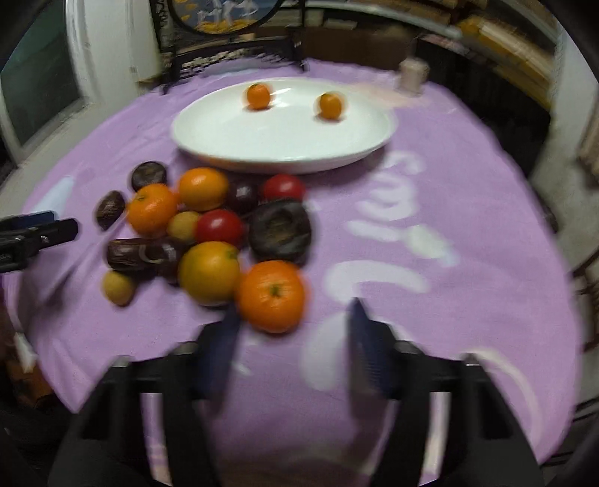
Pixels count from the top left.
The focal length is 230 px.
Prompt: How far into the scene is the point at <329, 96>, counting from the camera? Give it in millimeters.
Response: 237 mm, roughly.

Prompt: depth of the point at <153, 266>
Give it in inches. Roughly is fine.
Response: 5 in.

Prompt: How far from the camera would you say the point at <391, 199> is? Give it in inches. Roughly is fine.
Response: Around 7 in.

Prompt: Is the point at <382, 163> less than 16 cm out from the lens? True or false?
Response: False

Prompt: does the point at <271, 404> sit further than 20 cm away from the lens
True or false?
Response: False

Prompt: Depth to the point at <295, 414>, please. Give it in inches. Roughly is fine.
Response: The depth is 4 in.

